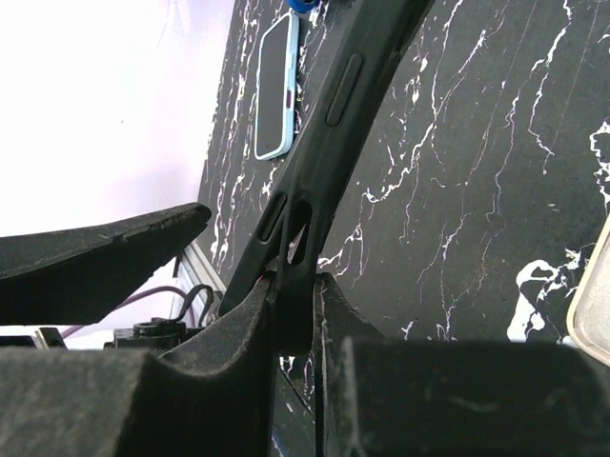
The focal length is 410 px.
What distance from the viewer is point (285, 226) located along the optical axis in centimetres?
11.8

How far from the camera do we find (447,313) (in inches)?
9.94

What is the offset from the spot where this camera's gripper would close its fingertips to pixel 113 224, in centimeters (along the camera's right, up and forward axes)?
(-6.8, 2.1, 0.7)

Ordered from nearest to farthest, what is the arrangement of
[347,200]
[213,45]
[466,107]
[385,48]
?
1. [385,48]
2. [466,107]
3. [347,200]
4. [213,45]

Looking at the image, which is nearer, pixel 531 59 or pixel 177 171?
pixel 531 59

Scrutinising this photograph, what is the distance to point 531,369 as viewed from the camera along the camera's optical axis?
1.25 inches

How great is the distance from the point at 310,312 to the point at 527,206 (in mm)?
150

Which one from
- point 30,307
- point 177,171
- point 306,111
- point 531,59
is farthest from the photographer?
point 177,171

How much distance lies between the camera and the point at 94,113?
614 millimetres

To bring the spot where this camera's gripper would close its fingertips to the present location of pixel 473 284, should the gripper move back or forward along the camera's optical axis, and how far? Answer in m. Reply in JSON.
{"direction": "forward", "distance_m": 0.090}

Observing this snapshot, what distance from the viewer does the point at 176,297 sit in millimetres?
759

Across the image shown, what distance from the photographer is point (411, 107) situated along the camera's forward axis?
0.29m

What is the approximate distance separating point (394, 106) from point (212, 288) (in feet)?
1.35

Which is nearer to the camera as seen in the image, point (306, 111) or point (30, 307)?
point (30, 307)

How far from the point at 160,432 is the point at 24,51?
0.67 m

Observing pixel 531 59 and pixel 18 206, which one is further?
pixel 18 206

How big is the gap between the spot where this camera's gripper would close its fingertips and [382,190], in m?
0.18

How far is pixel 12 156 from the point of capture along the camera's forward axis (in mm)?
587

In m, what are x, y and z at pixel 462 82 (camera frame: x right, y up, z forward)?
(0.099, 0.092, 0.255)

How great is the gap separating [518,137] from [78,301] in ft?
0.74

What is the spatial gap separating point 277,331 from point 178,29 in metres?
0.63

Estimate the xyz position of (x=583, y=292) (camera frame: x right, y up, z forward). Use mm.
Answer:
(128, -30, 184)

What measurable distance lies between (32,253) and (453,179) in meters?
0.22

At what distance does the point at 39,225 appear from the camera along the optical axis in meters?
0.63

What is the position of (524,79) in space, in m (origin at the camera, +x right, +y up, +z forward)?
(0.120, 0.081, 0.220)

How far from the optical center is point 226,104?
0.62 metres

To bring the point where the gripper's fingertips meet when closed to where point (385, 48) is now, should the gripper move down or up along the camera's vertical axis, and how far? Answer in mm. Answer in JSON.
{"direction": "up", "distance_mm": 63}
